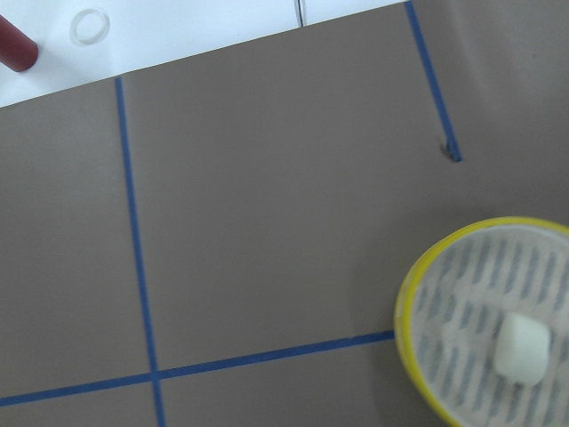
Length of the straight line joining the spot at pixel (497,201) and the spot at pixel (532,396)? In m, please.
Roughly 0.195 m.
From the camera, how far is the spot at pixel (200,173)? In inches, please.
Roughly 19.9 in.
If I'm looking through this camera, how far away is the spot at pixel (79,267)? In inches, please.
It's about 19.8 in away.
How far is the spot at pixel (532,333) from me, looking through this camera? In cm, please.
The depth is 39.3 cm.
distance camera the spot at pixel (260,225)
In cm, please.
Its depth is about 48.1 cm.
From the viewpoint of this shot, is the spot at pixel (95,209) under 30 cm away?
No.
